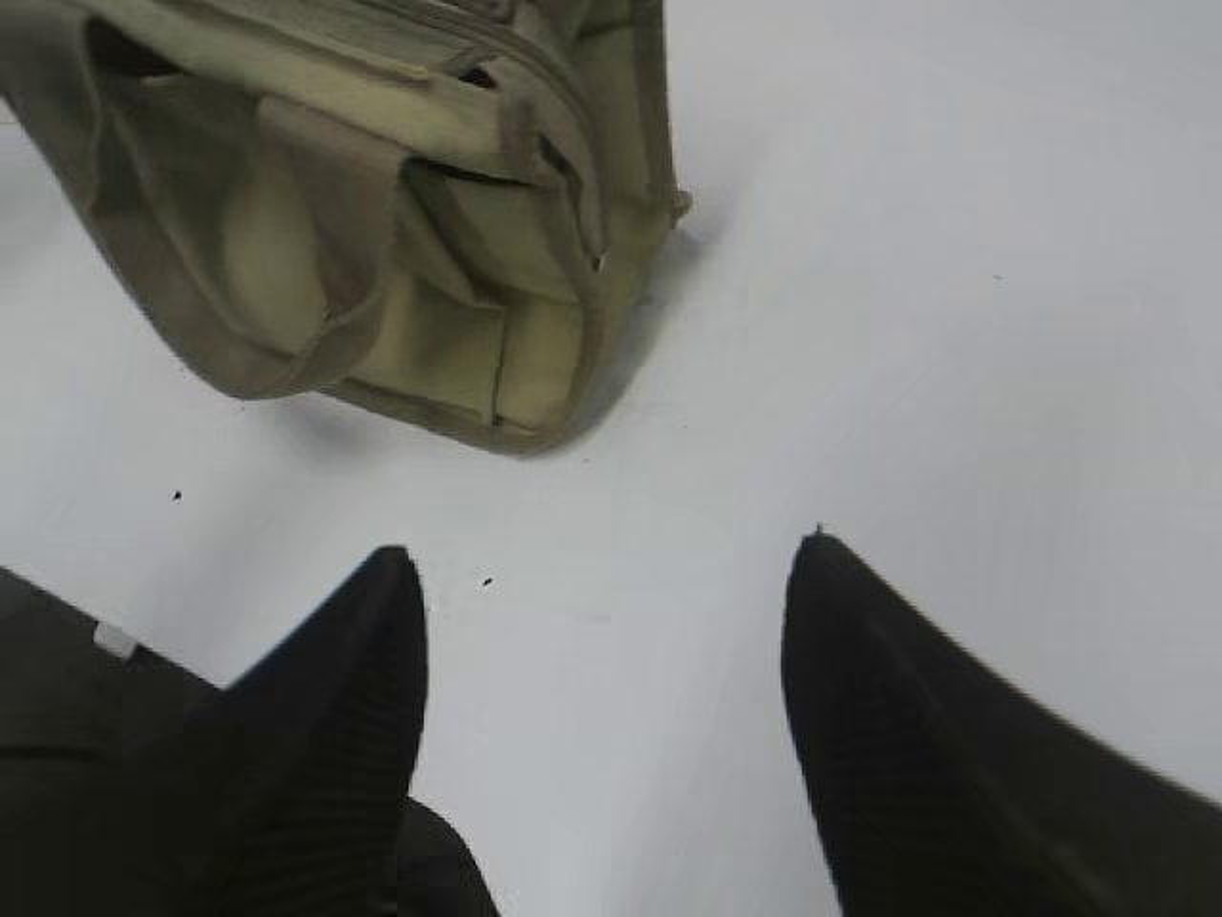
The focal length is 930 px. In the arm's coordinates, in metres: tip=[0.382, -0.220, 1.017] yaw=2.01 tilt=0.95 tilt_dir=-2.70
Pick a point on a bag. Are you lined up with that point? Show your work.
Bag: pixel (401, 209)
Spot straight below the gripper: (602, 841)
Error right in the image ≈ -0.063 m
Error up in the image ≈ 0.180 m
Image right, in the arm's axes = (cos(yaw), sin(yaw)) = (cos(2.01), sin(2.01)) = (-0.425, 0.905)
Image up, in the arm's axes = (-sin(yaw), cos(yaw)) = (-0.905, -0.425)
Move = error right × image right + error up × image up = -0.063 × (-0.425, 0.905) + 0.180 × (-0.905, -0.425) = (-0.136, -0.134) m
Target = tip + move = (0.382, -0.220) + (-0.136, -0.134) = (0.246, -0.354) m
Length of the move = √((-0.136)² + (-0.134)²) = 0.191 m
Lined up (within 0.02 m)? 0.191 ≥ 0.02, so no
